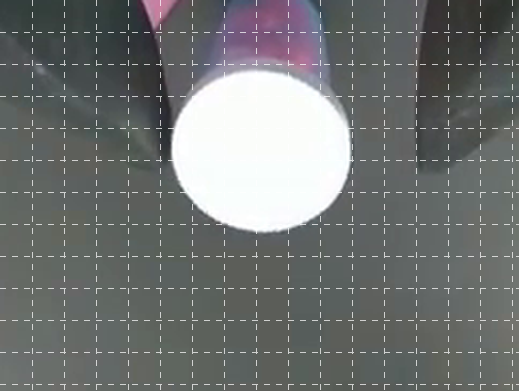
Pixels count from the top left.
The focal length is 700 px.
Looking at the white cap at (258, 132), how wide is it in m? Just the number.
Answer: 0.03
